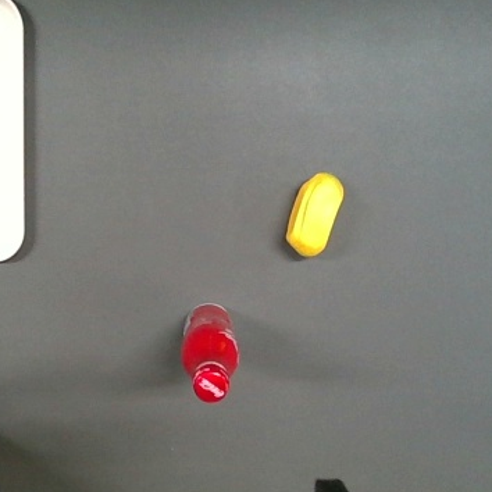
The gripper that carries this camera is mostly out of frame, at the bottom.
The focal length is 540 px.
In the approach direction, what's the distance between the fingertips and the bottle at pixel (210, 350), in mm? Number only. 287
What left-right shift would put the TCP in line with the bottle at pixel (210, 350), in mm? 30 right
